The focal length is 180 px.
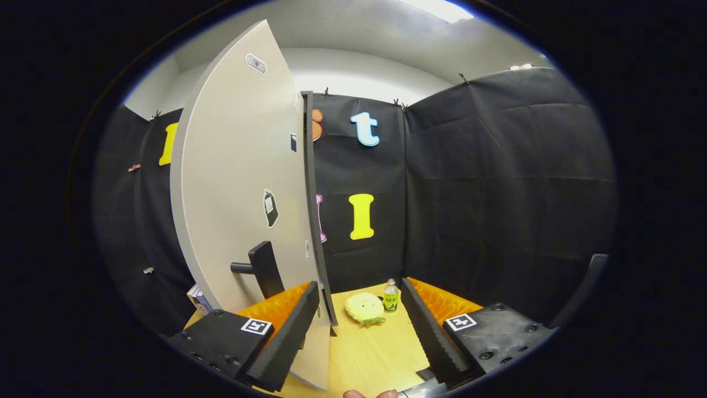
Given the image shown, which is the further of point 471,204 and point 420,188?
point 420,188

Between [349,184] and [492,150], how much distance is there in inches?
31.79

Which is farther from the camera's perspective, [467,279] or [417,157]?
[417,157]

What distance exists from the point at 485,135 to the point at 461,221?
1.738 ft

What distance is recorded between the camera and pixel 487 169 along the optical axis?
690 mm

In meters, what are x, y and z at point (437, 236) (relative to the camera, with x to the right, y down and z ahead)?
(0.481, 0.207, 1.002)

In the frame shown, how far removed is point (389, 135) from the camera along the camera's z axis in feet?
3.628

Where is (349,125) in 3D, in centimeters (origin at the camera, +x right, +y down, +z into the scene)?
(-4.7, -56.8, 100.7)

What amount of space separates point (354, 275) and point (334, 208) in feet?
1.692

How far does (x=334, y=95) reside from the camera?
95.4cm

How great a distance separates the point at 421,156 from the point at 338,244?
2.641 feet

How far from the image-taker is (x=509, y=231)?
1.979 ft

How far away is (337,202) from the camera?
1019 mm

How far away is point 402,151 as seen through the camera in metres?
1.146

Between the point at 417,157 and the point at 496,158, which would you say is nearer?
the point at 496,158

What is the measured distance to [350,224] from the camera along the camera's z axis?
1.053 metres

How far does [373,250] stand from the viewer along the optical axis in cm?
111.5

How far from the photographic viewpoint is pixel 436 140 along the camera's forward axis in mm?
933

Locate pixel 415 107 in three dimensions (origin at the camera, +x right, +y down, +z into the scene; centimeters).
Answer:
(39.9, -77.1, 101.8)

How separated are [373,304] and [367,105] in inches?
50.90

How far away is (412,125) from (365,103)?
36.3 cm
